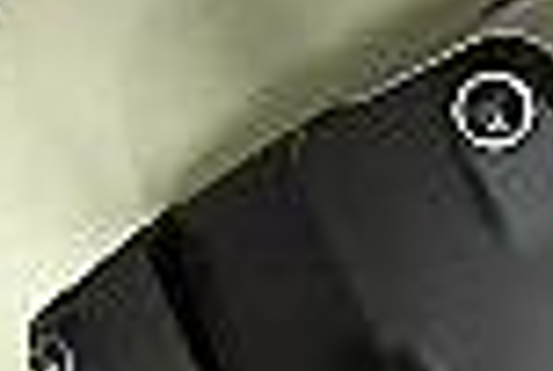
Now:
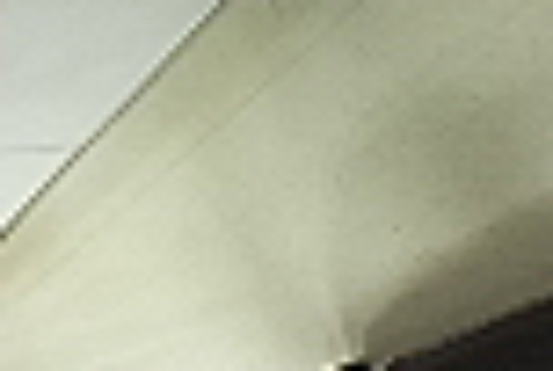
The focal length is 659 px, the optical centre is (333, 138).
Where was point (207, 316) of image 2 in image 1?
[15, 204]
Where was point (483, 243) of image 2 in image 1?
[261, 104]
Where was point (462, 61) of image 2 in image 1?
out of view
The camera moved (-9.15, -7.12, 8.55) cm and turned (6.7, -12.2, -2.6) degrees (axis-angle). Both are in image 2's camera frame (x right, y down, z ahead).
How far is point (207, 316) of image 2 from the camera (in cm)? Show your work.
Match in image 1: (15, 204)
Lens distortion: small
Corrected for the turn = (15, 204) rotated by (-6.7, 12.2, 2.6) degrees = (166, 265)
Disparity in y = 265 − 316 = -51 px
Pixels from centre = 265 − 138 = 127 px
Depth = (focal length × move down − pixels from centre × move ahead) ÷ disparity = (659 × (-7.12) − 127 × 8.55) ÷ (-51) = (-4692.08 − 1085.85) ÷ (-51) = -5777.93 ÷ (-51) = 113.3 cm
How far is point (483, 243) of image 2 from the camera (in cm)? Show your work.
Match in image 1: (261, 104)
Lens distortion: small
Corrected for the turn = (261, 104) rotated by (-6.7, 12.2, 2.6) degrees = (402, 181)
Disparity in x = 402 − 483 = -81 px
Pixels from centre = 402 − 333 = 69 px
Depth = (focal length × move right − pixels from centre × move ahead) ÷ disparity = (659 × (-9.15) − 69 × 8.55) ÷ (-81) = (-6029.85 − 589.95) ÷ (-81) = -6619.8 ÷ (-81) = 81.7 cm
